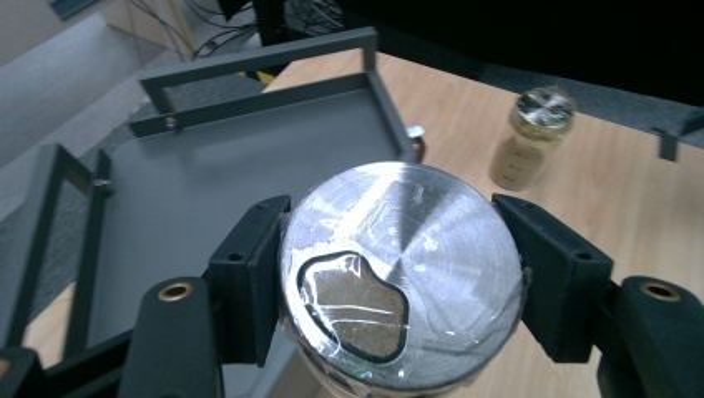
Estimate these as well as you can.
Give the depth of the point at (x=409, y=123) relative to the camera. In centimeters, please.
Around 57.6 centimeters.

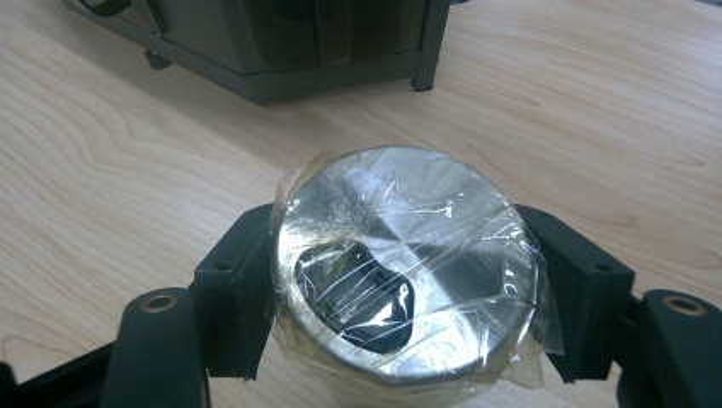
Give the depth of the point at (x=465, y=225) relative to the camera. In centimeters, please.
Around 8.5 centimeters.

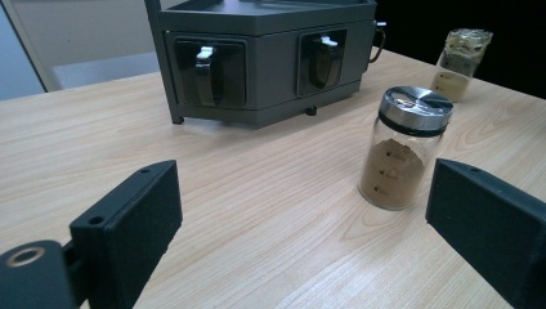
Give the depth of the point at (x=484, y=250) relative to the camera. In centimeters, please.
Around 7.7 centimeters.

